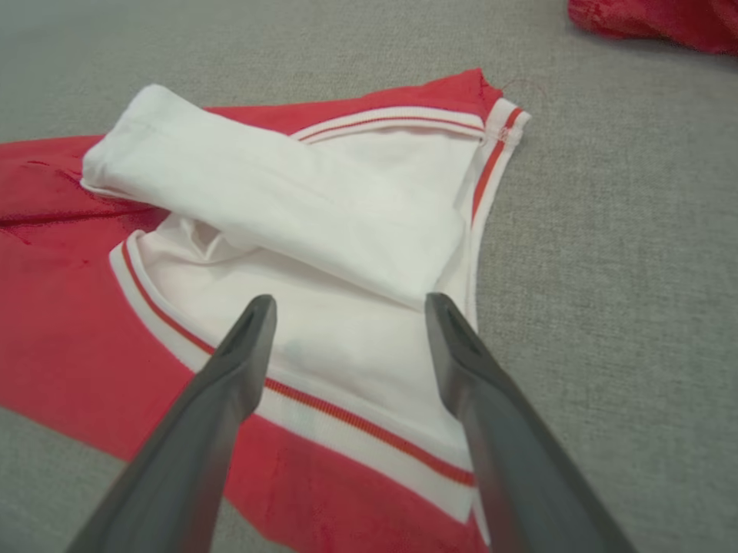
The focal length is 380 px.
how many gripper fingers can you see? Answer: there are two gripper fingers in view.
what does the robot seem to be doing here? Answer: it looks like it's handling or folding a piece of fabric, maybe a garment.
Please report the distance between the lens and the spot at 322,230. Answer: 124 millimeters
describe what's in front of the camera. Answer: a red and white piece of clothing or fabric lies crumpled and partly folded on a grey woven surface. two dark gripper fingers reach in from the bottom, and another bit of red fabric shows at the top right corner.
